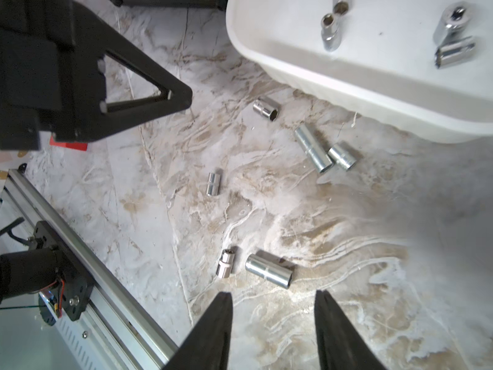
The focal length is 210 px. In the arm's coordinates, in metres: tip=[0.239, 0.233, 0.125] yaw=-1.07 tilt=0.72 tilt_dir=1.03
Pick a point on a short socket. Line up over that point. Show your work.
Short socket: pixel (456, 17)
Going straight down, the gripper lands at: (324, 257)
Offset right in the picture ≈ 0.110 m
Offset up in the picture ≈ 0.179 m
Picture right, in the arm's axes = (cos(yaw), sin(yaw)) = (cos(-1.07), sin(-1.07)) = (0.480, -0.877)
Picture up, in the arm's axes = (-sin(yaw), cos(yaw)) = (0.877, 0.480)
Move = offset right × picture right + offset up × picture up = 0.110 × (0.480, -0.877) + 0.179 × (0.877, 0.480) = (0.210, -0.011) m
New position = tip + move = (0.239, 0.233) + (0.210, -0.011) = (0.449, 0.222) m
Length of the move = √(0.210² + (-0.011)²) = 0.210 m
Already lined up (within 0.02 m)? 0.210 ≥ 0.02, so no
